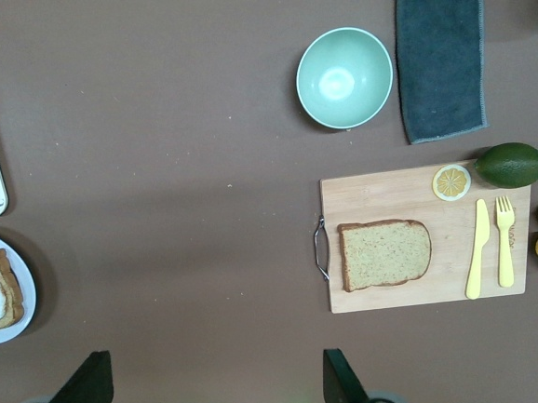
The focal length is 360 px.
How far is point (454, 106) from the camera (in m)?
0.552
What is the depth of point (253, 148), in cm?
57.6
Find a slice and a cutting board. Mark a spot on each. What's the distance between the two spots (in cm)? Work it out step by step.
Slice: at (383, 251), depth: about 58.9 cm
Cutting board: at (396, 194), depth: about 58.2 cm
Offset in the image plane: about 9.4 cm
Depth offset = 58.9 - 58.2 = 0.7 cm
Total distance = sqrt(offset in the image plane^2 + depth offset^2) = sqrt(9.4^2 + 0.7^2) = 9.4 cm
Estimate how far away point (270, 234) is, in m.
0.610
